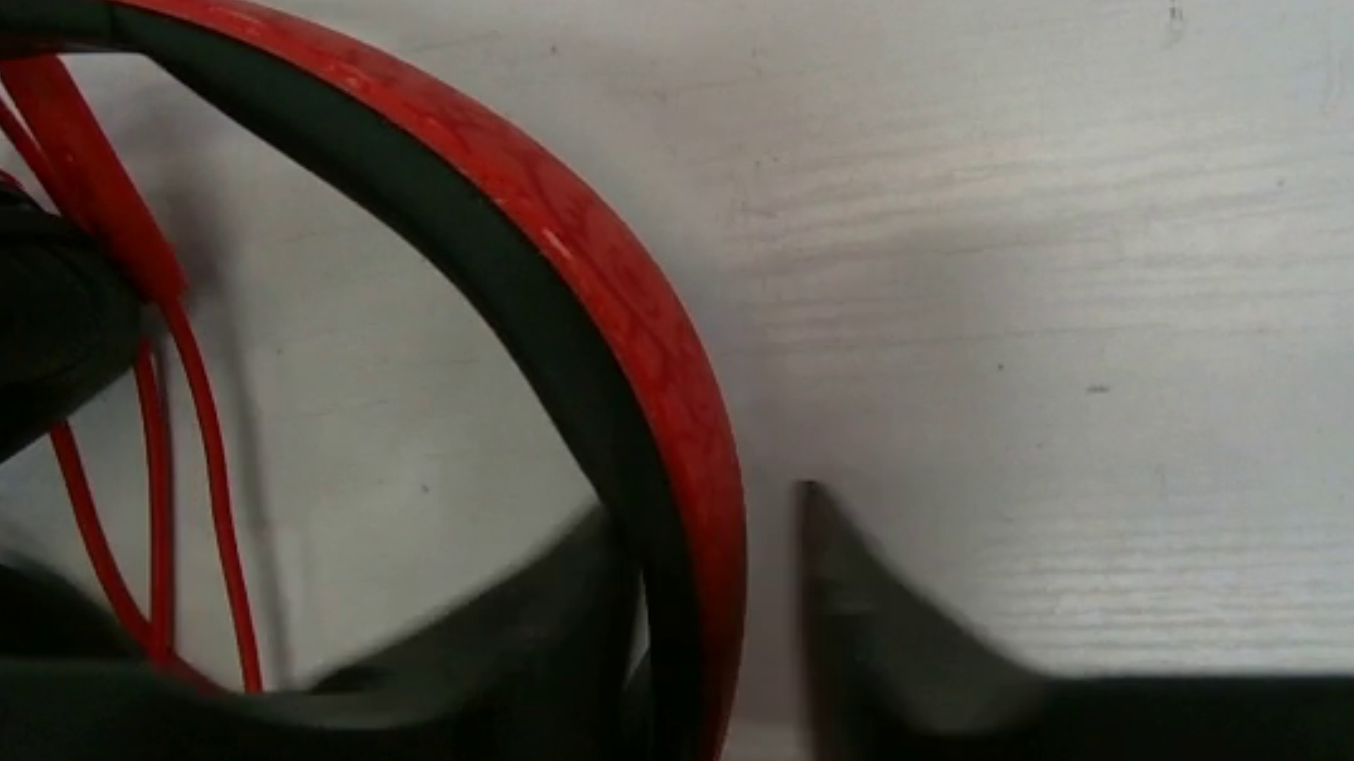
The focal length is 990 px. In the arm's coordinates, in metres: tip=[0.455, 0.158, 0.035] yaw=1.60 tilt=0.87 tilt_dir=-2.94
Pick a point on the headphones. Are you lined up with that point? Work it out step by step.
Headphones: pixel (555, 275)
Going straight down, the gripper lands at: (720, 507)
Offset right in the image ≈ -0.013 m
Offset up in the image ≈ 0.032 m
Image right, in the arm's axes = (cos(yaw), sin(yaw)) = (cos(1.60), sin(1.60)) = (-0.029, 1.000)
Image up, in the arm's axes = (-sin(yaw), cos(yaw)) = (-1.000, -0.029)
Move = offset right · image right + offset up · image up = -0.013 · (-0.029, 1.000) + 0.032 · (-1.000, -0.029) = (-0.032, -0.014) m
New position = tip + move = (0.455, 0.158) + (-0.032, -0.014) = (0.423, 0.144) m
Distance to move = √((-0.032)² + (-0.014)²) = 0.035 m
Lined up (within 0.02 m)? 0.035 ≥ 0.02, so no
